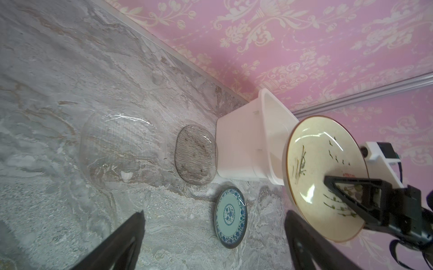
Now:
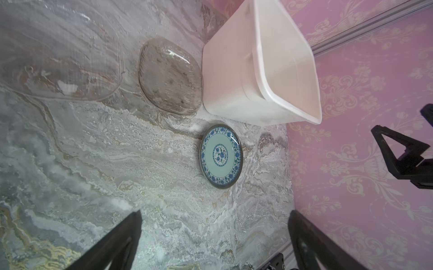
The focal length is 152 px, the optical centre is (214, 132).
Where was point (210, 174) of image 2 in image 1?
[222, 234]
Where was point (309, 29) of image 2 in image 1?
[296, 100]
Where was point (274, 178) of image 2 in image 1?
[272, 230]
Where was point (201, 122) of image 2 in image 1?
[214, 186]
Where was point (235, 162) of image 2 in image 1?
[241, 220]
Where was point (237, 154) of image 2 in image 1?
[242, 212]
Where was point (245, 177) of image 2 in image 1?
[249, 232]
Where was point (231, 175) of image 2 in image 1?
[237, 233]
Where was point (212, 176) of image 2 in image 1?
[223, 236]
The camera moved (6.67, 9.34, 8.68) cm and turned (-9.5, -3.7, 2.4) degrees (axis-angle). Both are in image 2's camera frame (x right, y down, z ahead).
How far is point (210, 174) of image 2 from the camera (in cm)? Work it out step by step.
In image 1: (222, 234)
Lens distortion: small, but non-square pixels can throw off triangulation
Depth by eye: about 36.3 cm
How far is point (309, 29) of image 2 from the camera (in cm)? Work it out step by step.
In image 1: (296, 100)
Lens distortion: small, but non-square pixels can throw off triangulation
Depth by eye: about 58.5 cm
